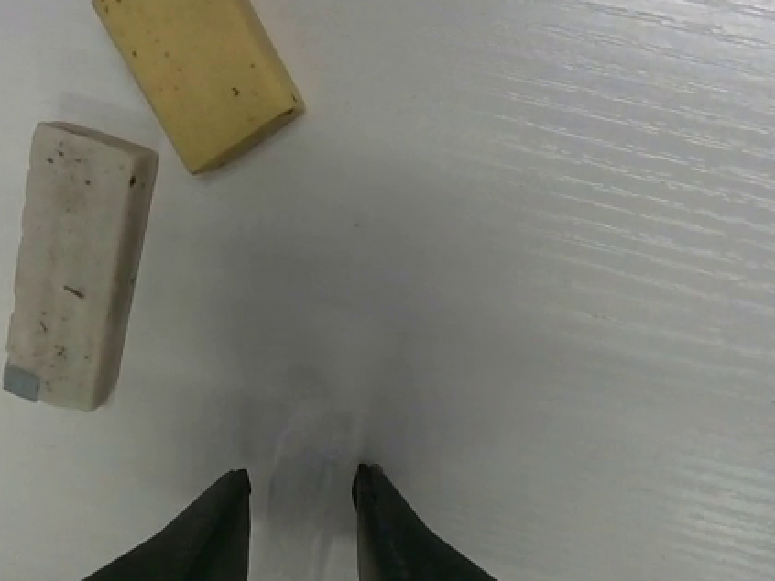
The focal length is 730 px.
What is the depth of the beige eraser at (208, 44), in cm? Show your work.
Physical size ≈ 2.3 cm
Edges: (140, 84), (258, 16)
Size in the image = √((258 - 140)² + (84 - 16)²) = 136 px
Depth = focal length · physical size / size in the image = 730 · 2.3 / 136 = 12.3 cm
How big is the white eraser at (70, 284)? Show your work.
Physical size ≈ 5.5 cm
Edges: (49, 402), (98, 131)
Size in the image = √((98 - 49)² + (402 - 131)²) = 275 px
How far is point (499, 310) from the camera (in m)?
0.134
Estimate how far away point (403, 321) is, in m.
0.139
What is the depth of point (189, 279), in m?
0.145
